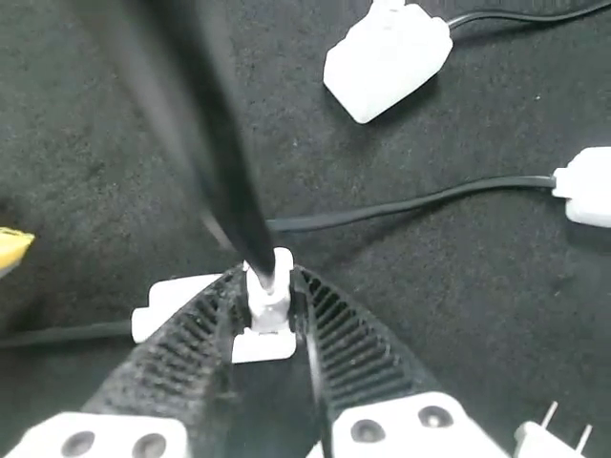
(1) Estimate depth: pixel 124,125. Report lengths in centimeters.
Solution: 18.2 cm.
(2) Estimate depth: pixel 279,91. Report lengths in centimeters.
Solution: 19.0 cm.
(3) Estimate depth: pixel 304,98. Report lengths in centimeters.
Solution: 19.0 cm.
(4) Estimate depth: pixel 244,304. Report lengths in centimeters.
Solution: 11.9 cm.
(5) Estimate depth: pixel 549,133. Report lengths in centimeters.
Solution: 19.3 cm.
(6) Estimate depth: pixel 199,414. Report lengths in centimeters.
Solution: 7.9 cm.
